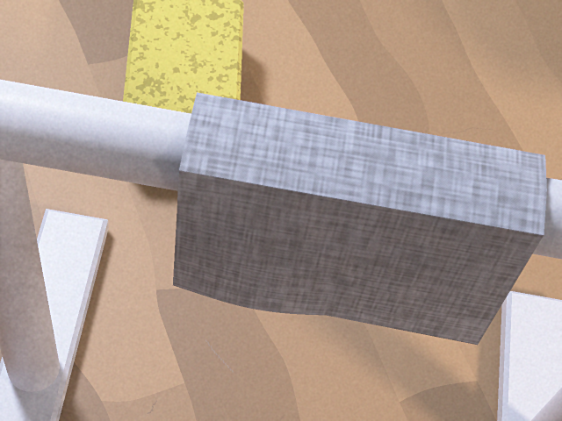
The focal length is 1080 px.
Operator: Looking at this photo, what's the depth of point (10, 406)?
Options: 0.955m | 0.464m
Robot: 0.464m
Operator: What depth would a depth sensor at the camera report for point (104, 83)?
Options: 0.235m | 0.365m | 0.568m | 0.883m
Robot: 0.568m
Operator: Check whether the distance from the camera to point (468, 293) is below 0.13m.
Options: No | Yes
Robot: No
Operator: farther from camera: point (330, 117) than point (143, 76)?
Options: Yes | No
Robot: No
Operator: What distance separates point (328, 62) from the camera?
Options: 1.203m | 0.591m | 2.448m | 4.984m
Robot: 0.591m
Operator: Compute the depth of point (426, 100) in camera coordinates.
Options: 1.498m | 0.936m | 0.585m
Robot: 0.585m
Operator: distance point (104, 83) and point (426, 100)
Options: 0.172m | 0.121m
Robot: 0.172m
